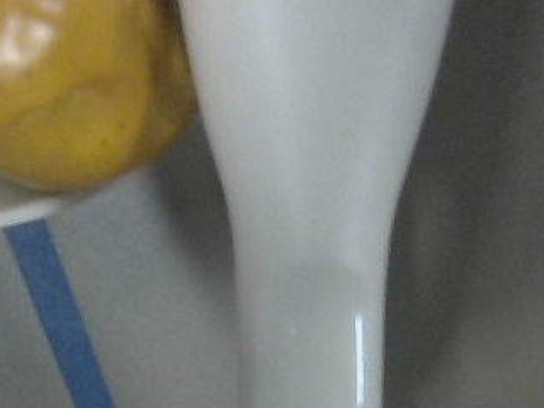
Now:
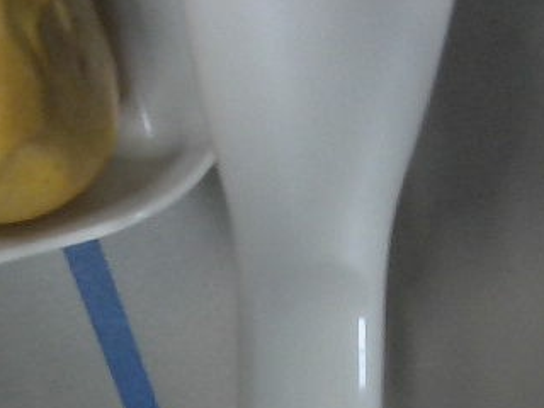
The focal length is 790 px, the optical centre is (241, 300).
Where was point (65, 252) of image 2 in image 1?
[8, 237]
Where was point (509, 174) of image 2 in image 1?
[533, 166]
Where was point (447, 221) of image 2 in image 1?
[459, 220]
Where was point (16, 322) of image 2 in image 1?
out of view
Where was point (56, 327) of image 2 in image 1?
[2, 327]
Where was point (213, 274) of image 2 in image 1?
[182, 273]
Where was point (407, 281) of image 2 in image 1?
[409, 289]
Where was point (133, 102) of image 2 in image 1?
hidden
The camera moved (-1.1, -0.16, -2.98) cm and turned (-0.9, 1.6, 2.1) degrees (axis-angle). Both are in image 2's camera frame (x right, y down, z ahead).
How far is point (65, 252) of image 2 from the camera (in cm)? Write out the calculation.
Same point in image 1: (8, 237)
Lens distortion: small
Corrected for the turn = (8, 237) rotated by (0.9, -1.6, -2.1) degrees = (-19, 233)
Parallax in x = -19 - 65 = -84 px
Pixels from centre = -19 - 241 = -260 px
Depth = (focal length * move right - pixels from centre * move ahead) / parallax = (790 * (-1.1) - (-260) * (-2.98)) / (-84) = (-869 - 774.8) / (-84) = -1643.8 / (-84) = 19.6 cm
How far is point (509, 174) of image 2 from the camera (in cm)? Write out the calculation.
Same point in image 1: (533, 166)
Lens distortion: small
Corrected for the turn = (533, 166) rotated by (0.9, -1.6, -2.1) degrees = (504, 144)
Parallax in y = 144 - 174 = -30 px
Pixels from centre = 144 - 300 = -156 px
Depth = (focal length * move down - pixels from centre * move ahead) / parallax = (790 * (-0.16) - (-156) * (-2.98)) / (-30) = (-126.4 - 464.88) / (-30) = -591.28 / (-30) = 19.7 cm
